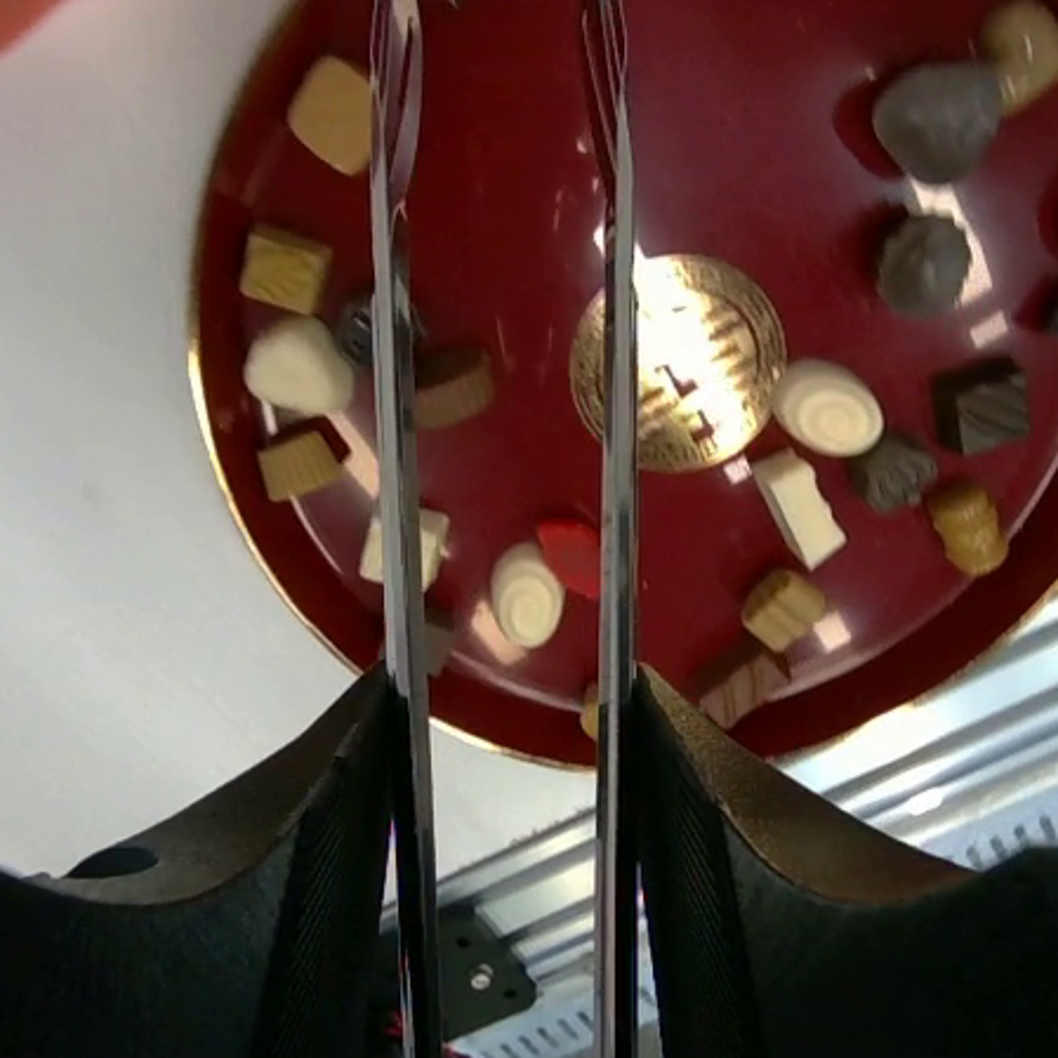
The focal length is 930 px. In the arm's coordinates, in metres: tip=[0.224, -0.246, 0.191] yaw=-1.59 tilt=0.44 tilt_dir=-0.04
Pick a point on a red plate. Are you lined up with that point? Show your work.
Red plate: pixel (769, 177)
Where the gripper would land: (511, 403)
Gap right in the picture ~ 0.078 m
Gap up in the picture ~ 0.070 m
Picture right, in the arm's axes = (cos(yaw), sin(yaw)) = (cos(-1.59), sin(-1.59)) = (-0.019, -1.000)
Picture up, in the arm's axes = (-sin(yaw), cos(yaw)) = (1.000, -0.019)
Move = gap right * picture right + gap up * picture up = 0.078 * (-0.019, -1.000) + 0.070 * (1.000, -0.019) = (0.069, -0.079) m
New position = tip + move = (0.224, -0.246) + (0.069, -0.079) = (0.293, -0.325) m
Distance to move = sqrt(0.069**2 + (-0.079)**2) = 0.105 m
Lined up (within 0.02 m)? 0.105 >= 0.02, so no
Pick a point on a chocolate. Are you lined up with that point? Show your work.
Chocolate: pixel (983, 413)
Where the gripper would land: (511, 403)
Gap right in the picture ~ 0.152 m
Gap up in the picture ~ 0.001 m
Picture right, in the arm's axes = (cos(yaw), sin(yaw)) = (cos(-1.59), sin(-1.59)) = (-0.019, -1.000)
Picture up, in the arm's axes = (-sin(yaw), cos(yaw)) = (1.000, -0.019)
Move = gap right * picture right + gap up * picture up = 0.152 * (-0.019, -1.000) + 0.001 * (1.000, -0.019) = (-0.002, -0.152) m
New position = tip + move = (0.224, -0.246) + (-0.002, -0.152) = (0.222, -0.398) m
Distance to move = sqrt((-0.002)**2 + (-0.152)**2) = 0.152 m
Lined up (within 0.02 m)? 0.152 >= 0.02, so no
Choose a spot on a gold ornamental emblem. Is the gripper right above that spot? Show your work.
Gold ornamental emblem: pixel (710, 328)
Where the gripper would land: (511, 403)
Gap right in the picture ~ 0.065 m
Gap up in the picture ~ 0.025 m
Picture right, in the arm's axes = (cos(yaw), sin(yaw)) = (cos(-1.59), sin(-1.59)) = (-0.019, -1.000)
Picture up, in the arm's axes = (-sin(yaw), cos(yaw)) = (1.000, -0.019)
Move = gap right * picture right + gap up * picture up = 0.065 * (-0.019, -1.000) + 0.025 * (1.000, -0.019) = (0.024, -0.065) m
New position = tip + move = (0.224, -0.246) + (0.024, -0.065) = (0.248, -0.311) m
Distance to move = sqrt(0.024**2 + (-0.065)**2) = 0.069 m
Lined up (within 0.02 m)? 0.069 >= 0.02, so no
